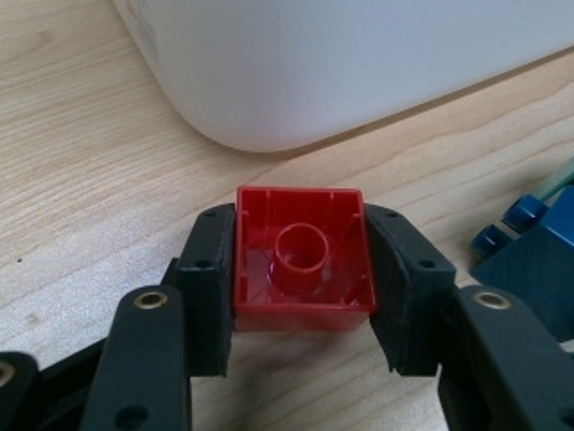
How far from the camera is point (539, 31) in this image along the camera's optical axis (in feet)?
0.45

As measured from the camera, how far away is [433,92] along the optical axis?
0.443ft

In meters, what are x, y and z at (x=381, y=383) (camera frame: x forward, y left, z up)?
(0.101, -0.024, -0.043)

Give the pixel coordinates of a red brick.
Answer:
(302, 261)

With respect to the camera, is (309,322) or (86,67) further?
(86,67)

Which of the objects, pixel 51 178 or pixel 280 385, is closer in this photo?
pixel 280 385

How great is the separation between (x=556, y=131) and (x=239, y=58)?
5.17 inches

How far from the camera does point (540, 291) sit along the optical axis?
0.340 ft

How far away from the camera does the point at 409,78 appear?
120mm

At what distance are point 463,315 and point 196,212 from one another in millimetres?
79

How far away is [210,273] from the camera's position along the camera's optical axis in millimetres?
68

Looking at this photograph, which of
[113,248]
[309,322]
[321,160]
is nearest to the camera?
[309,322]

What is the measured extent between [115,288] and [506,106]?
15.7 cm

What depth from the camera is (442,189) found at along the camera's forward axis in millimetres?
134

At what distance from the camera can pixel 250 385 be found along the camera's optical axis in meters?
0.10

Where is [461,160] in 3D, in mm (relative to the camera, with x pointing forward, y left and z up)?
(142, -61, 19)

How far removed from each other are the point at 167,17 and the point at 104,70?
0.231 feet

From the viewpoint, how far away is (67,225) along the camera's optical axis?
110 millimetres
